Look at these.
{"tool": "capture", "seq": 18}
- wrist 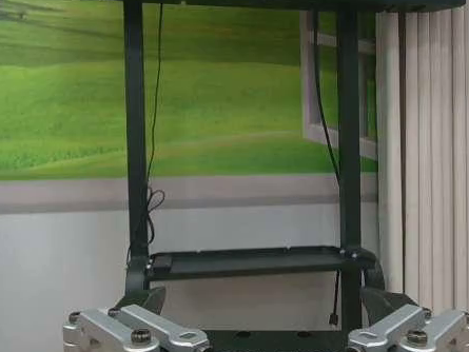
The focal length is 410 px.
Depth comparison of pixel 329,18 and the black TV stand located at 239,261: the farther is pixel 329,18.
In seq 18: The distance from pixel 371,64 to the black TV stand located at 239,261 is 0.670 metres.
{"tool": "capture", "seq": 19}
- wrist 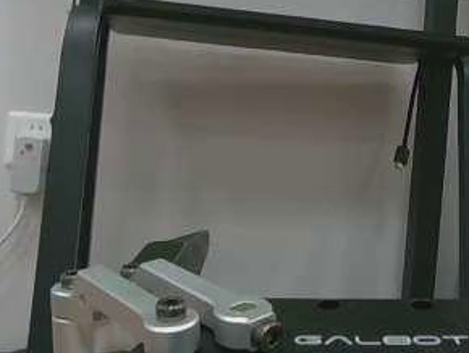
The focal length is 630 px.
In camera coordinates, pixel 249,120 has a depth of 1.059 metres.
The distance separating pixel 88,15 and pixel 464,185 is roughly 0.531 metres.
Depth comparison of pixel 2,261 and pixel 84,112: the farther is pixel 2,261.
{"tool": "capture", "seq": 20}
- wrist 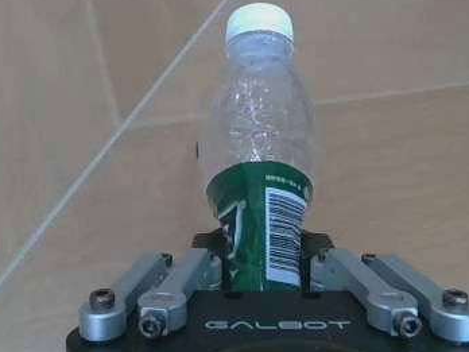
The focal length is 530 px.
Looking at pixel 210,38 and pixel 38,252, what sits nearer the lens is pixel 38,252.
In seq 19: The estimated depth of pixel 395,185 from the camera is 1.096 metres.
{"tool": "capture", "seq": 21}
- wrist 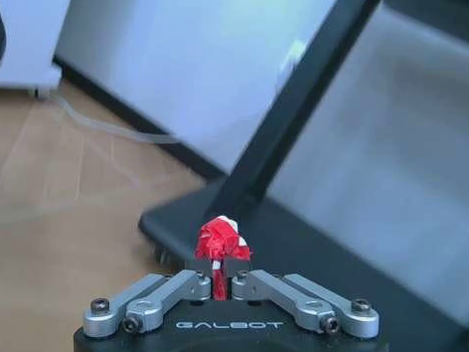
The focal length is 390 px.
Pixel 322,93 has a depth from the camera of 0.822 metres.
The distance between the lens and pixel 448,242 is 0.887 metres.
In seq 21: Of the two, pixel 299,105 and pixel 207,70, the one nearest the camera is pixel 299,105.
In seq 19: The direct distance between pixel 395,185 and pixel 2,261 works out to 0.645 metres.
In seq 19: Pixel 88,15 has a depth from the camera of 0.785 metres.
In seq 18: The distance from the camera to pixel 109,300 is 1.069 metres.
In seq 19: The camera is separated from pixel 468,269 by 0.819 metres.
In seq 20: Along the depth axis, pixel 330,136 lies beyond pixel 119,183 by 0.053 metres.
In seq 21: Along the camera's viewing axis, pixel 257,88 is 1.008 metres out.
